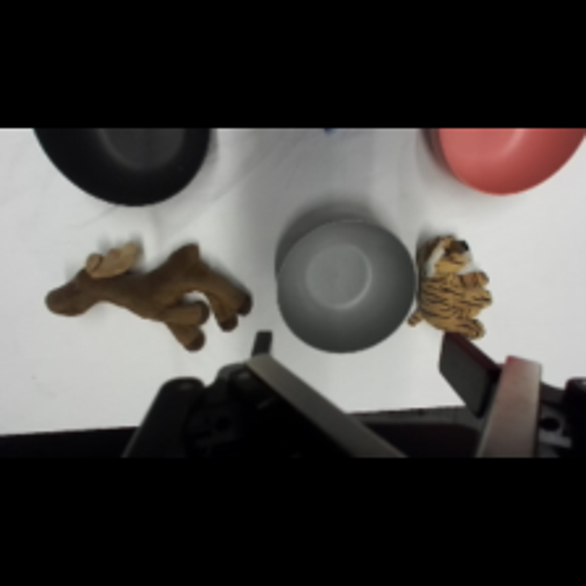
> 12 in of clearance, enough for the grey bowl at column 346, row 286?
yes
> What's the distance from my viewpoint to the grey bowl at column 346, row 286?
Around 0.443 m.
